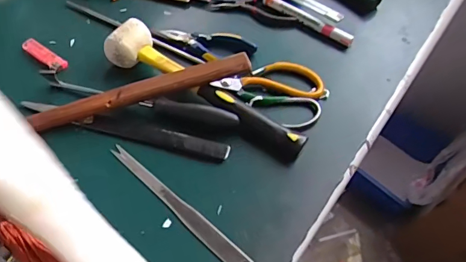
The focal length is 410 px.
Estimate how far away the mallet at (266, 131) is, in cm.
50.2
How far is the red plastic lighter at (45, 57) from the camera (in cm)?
58.3
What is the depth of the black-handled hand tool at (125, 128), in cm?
49.5
